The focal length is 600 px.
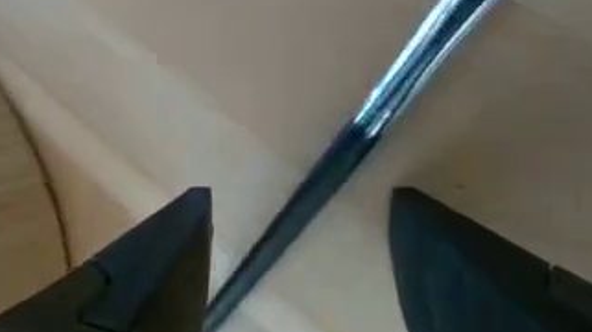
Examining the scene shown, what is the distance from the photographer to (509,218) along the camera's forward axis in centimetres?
9.9

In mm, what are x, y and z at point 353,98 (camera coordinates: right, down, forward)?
(9, -12, 102)

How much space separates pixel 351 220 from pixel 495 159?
3.0 cm

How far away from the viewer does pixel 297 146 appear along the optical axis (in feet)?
0.369

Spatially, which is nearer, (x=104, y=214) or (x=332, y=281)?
(x=332, y=281)

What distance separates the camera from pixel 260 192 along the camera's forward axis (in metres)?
0.122

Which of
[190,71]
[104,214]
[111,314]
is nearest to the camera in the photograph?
[111,314]

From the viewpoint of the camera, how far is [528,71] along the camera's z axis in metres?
0.087

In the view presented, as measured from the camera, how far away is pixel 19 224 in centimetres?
16.8

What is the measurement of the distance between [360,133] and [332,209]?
1.8 centimetres

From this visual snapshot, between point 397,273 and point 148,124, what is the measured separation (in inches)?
2.39

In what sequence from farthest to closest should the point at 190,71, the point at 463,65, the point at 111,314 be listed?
the point at 190,71, the point at 463,65, the point at 111,314

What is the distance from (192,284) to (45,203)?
101mm

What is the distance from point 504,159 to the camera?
9.5cm

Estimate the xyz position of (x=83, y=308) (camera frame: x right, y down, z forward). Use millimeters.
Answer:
(-22, 15, 63)

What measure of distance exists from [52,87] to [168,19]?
0.044 m

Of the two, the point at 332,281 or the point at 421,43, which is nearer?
the point at 421,43

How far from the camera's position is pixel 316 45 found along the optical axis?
0.332 feet

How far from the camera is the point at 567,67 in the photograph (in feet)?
0.277

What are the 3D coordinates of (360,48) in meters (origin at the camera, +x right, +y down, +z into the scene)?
(0.010, -0.019, 0.098)

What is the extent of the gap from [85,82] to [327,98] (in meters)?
0.061

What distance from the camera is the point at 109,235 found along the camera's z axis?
0.153 m

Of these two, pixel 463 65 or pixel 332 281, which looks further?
pixel 332 281
